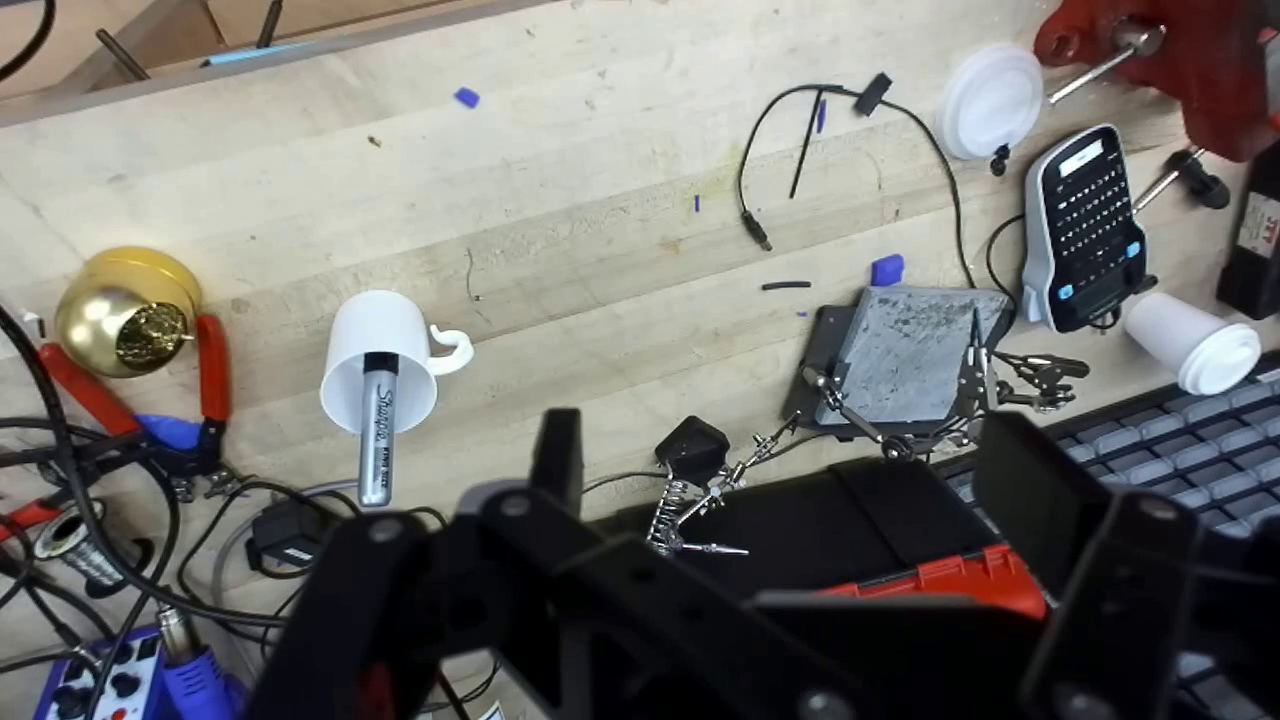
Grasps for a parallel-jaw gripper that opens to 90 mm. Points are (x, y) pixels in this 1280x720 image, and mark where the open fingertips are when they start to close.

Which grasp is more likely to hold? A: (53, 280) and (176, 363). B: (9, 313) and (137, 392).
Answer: A

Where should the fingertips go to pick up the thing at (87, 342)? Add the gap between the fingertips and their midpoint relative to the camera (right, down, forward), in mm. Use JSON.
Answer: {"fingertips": [[43, 287], [208, 345]], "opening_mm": 89, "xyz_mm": [-318, -27, 455]}

